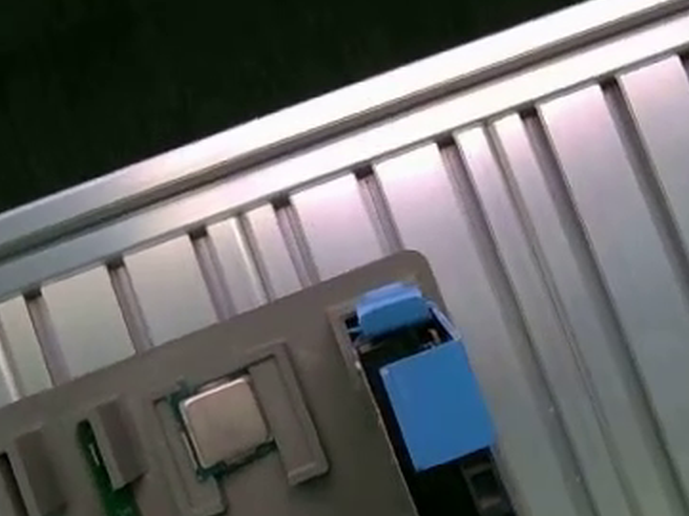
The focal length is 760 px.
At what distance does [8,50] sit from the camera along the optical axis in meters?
1.182

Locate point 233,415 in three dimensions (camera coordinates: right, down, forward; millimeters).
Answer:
(-46, 66, 320)

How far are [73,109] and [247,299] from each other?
37.19 inches

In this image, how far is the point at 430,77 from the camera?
1.121 ft

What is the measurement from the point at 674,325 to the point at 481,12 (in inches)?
36.78

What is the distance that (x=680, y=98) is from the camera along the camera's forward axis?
33.7cm

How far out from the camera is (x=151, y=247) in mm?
344

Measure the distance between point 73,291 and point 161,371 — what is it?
0.182 ft

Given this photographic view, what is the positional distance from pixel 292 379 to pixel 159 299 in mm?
72

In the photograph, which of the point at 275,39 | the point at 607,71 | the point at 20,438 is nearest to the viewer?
the point at 20,438

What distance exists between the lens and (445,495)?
0.179 metres

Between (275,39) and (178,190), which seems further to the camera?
(275,39)

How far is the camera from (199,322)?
13.31 inches

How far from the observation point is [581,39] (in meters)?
0.346

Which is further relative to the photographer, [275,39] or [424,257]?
[275,39]

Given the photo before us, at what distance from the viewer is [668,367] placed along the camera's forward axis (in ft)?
1.077

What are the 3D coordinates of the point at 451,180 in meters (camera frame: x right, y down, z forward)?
(0.049, -0.035, 0.342)

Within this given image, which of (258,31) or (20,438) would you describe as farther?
(258,31)

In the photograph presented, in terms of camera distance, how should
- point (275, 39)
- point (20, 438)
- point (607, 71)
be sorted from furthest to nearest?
point (275, 39) > point (607, 71) > point (20, 438)

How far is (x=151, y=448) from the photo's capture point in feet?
1.069

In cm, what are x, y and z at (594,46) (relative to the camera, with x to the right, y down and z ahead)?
(11.6, -9.8, 34.5)

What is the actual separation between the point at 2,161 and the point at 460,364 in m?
1.148

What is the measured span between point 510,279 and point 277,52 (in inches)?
35.90
